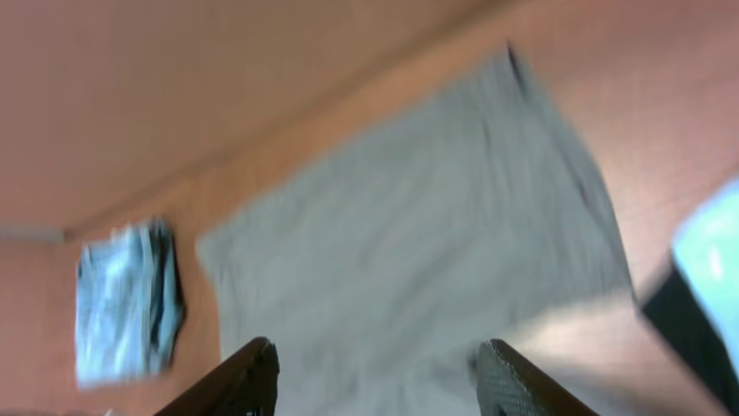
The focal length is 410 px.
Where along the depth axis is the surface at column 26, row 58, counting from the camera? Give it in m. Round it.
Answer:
0.41 meters
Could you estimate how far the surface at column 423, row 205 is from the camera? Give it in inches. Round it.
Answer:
18 inches
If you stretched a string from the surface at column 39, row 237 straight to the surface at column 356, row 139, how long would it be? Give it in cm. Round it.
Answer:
84 centimeters
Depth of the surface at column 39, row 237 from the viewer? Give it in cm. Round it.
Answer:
93 centimeters
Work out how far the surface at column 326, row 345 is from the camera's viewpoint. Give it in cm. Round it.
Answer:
49 centimeters
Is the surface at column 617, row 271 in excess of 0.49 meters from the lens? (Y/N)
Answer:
N
